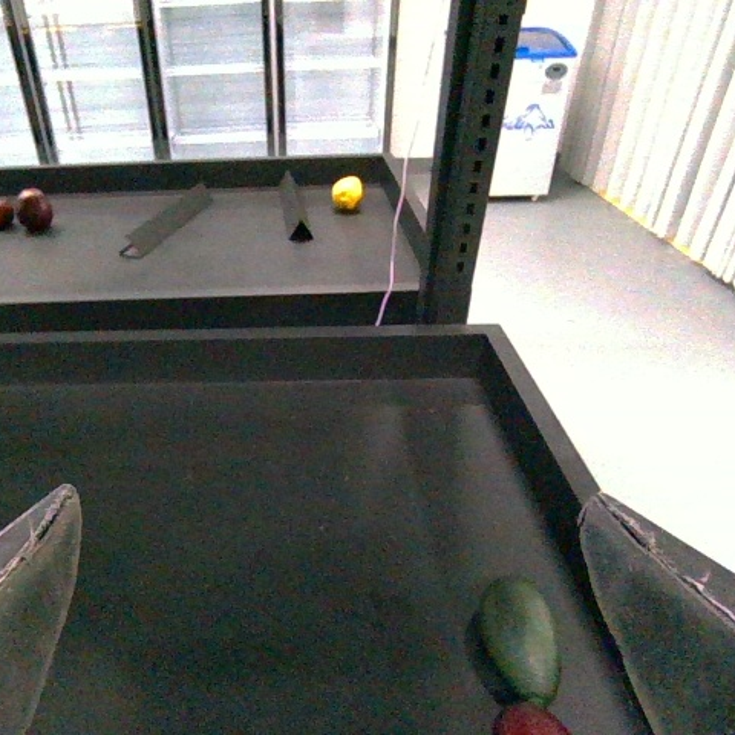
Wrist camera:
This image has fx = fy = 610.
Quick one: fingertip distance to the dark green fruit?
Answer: 43.4 centimeters
